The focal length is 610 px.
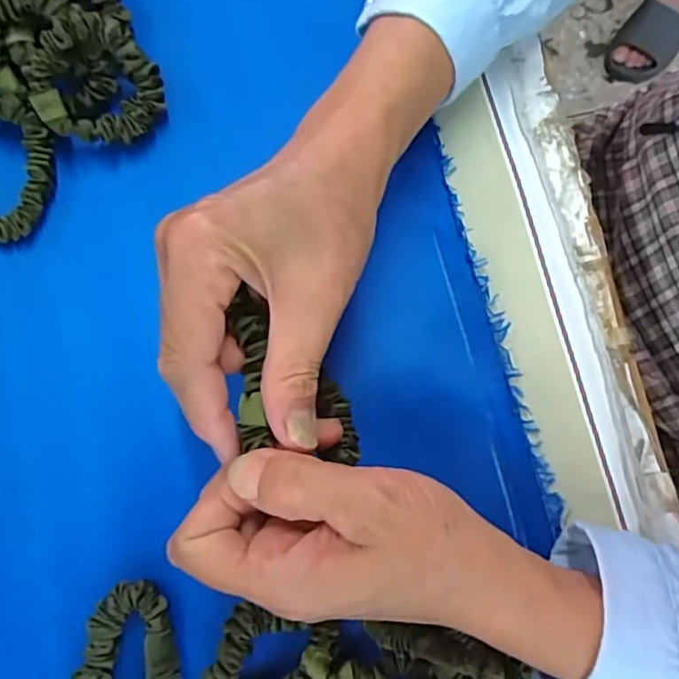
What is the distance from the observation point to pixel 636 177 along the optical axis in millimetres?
385

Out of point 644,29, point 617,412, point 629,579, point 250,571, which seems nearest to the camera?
point 250,571

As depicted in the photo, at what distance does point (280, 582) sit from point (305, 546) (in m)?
0.015

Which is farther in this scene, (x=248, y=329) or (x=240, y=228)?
(x=248, y=329)

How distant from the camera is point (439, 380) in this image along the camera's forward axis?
31.5cm

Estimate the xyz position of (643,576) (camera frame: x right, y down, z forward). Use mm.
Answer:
(122, 95, 238)

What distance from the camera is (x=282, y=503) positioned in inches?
8.67

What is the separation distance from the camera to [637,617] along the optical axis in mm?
222

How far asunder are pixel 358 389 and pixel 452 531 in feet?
0.364

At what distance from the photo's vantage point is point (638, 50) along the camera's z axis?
1.113 m

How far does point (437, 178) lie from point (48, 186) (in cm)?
20.9

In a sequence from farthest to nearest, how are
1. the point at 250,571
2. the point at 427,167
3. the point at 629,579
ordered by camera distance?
the point at 427,167, the point at 629,579, the point at 250,571

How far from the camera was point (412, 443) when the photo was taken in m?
0.312

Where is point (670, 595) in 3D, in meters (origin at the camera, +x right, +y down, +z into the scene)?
(0.132, 0.102, 0.236)

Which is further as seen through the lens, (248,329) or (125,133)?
(125,133)

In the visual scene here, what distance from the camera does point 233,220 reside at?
21.8cm

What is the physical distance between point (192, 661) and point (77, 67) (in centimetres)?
31.4

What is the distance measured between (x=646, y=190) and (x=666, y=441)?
15.6 cm

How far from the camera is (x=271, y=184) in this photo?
0.232m

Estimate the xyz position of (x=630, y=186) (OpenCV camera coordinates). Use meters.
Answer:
(0.187, -0.098, 0.387)

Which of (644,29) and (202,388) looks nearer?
(202,388)

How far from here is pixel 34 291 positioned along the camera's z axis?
36.3 cm

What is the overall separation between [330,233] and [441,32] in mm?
110
